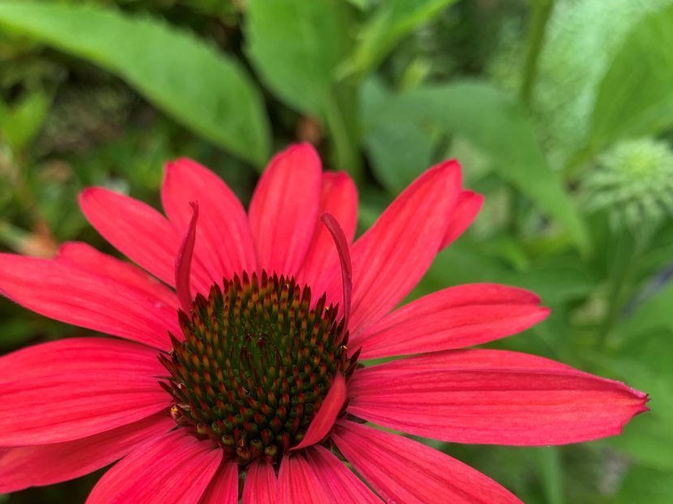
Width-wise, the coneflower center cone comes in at 2.7 cm.
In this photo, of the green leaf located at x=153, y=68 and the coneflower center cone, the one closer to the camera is the coneflower center cone.
